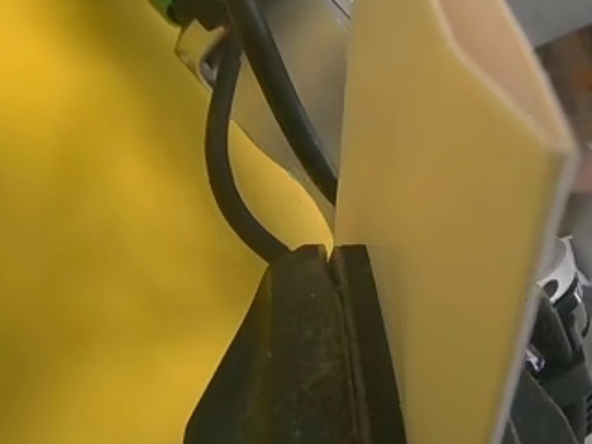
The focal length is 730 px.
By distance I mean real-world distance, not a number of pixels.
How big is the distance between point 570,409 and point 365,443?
0.616ft

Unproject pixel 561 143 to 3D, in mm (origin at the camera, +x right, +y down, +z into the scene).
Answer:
(16, -5, 45)

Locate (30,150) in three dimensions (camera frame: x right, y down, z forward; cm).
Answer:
(-6.4, -1.7, 17.3)

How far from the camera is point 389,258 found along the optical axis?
0.225 feet

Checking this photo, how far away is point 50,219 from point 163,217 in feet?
0.143

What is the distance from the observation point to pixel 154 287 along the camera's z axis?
0.646 ft

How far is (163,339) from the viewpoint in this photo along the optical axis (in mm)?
193

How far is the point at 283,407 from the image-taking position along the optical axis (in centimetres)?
6.3

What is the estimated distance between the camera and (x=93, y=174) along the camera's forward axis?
0.191 m

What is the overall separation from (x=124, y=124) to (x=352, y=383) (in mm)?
160

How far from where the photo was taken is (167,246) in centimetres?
20.8

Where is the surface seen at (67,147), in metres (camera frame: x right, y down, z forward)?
(-0.059, -0.019, 0.185)

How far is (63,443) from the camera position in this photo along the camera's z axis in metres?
0.153

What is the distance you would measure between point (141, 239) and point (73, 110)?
3.9cm

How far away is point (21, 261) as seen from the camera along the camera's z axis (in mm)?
159

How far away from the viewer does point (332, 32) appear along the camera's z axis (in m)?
0.188

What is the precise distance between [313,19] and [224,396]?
141 mm
